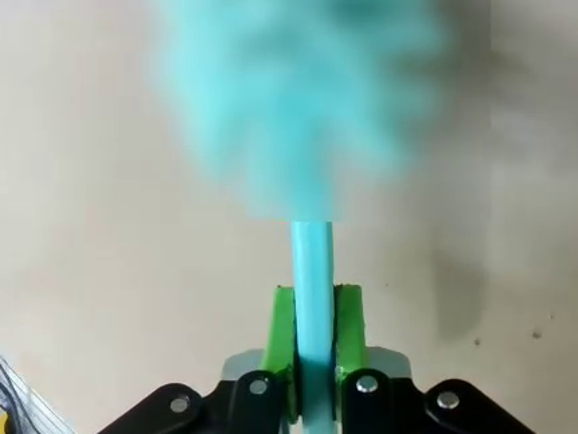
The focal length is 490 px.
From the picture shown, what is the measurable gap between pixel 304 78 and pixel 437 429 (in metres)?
0.078

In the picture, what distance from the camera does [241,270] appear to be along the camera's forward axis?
0.802 ft

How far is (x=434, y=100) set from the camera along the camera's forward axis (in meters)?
0.181

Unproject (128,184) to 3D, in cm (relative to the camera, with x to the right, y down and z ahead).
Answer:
(-9.2, -1.8, 26.8)

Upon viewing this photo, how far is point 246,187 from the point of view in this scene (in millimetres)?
231

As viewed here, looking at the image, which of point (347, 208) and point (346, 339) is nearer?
point (346, 339)

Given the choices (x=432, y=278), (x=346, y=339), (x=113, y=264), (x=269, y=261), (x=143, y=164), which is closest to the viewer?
(x=346, y=339)

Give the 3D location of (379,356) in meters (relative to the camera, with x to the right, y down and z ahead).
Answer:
(0.022, 0.035, 0.117)

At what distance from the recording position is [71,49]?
26.8cm

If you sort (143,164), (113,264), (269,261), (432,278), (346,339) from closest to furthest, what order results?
(346,339) < (432,278) < (269,261) < (143,164) < (113,264)

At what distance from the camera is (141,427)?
89mm

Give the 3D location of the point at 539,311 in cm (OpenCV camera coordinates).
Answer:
(10.3, 4.0, 18.1)

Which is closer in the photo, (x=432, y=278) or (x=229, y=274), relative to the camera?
(x=432, y=278)

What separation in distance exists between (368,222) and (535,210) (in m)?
0.071

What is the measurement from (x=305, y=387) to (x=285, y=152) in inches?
2.35

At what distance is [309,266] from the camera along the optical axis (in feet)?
0.375

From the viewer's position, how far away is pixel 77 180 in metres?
0.290

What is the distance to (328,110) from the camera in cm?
10.2

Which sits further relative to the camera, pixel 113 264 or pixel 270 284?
pixel 113 264

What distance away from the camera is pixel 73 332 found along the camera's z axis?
333 mm

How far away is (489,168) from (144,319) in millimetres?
218

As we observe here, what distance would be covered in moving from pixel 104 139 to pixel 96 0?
0.083m

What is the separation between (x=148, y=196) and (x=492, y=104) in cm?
18.4
